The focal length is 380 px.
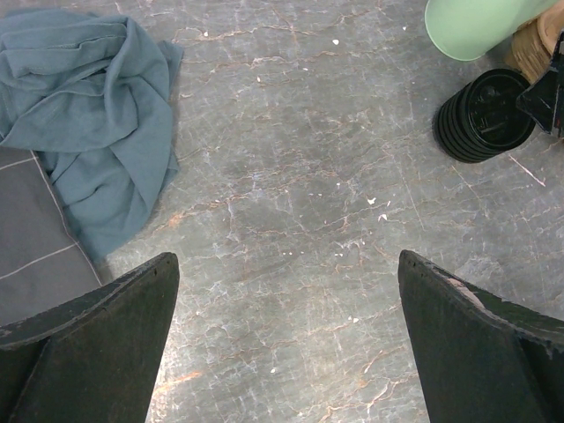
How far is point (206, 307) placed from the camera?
1.375 feet

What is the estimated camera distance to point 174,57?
430 millimetres

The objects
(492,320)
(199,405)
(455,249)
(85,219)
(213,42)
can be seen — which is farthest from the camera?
(455,249)

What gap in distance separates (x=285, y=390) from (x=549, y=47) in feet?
1.631

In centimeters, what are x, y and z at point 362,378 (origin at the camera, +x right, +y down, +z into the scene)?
(9.5, 19.6, 44.2)

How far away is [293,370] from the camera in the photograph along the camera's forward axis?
42.9 centimetres

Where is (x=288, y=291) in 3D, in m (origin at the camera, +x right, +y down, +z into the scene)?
(0.008, 0.091, 0.436)

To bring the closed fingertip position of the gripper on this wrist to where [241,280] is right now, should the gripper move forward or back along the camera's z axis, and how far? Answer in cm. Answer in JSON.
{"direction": "forward", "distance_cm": 27.9}

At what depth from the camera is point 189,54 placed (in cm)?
43.9

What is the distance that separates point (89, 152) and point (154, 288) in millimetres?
304

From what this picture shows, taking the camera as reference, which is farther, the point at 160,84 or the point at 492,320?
the point at 160,84

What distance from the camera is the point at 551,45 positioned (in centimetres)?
43.0

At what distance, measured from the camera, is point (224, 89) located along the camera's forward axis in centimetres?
44.3

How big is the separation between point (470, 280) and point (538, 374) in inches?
18.15

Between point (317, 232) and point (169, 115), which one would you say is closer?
point (169, 115)

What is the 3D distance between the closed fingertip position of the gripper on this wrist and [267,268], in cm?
28.9

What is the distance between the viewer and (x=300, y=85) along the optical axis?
0.459m

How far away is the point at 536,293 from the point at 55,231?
1.872 feet

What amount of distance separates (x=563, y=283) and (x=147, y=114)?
0.562 metres

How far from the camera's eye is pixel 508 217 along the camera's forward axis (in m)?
0.494

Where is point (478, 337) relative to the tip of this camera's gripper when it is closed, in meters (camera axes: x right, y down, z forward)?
(0.043, 0.009, -0.065)

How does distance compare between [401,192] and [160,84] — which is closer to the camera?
[160,84]

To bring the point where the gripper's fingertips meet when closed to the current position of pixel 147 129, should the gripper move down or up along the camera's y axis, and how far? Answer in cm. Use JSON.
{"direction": "up", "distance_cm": 10.0}

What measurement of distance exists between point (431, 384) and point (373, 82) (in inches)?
16.81

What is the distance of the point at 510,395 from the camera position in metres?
0.072

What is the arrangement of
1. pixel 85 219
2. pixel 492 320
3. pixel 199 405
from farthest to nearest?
pixel 199 405, pixel 85 219, pixel 492 320

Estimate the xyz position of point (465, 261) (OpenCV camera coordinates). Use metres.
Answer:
(0.234, 0.063, 0.478)
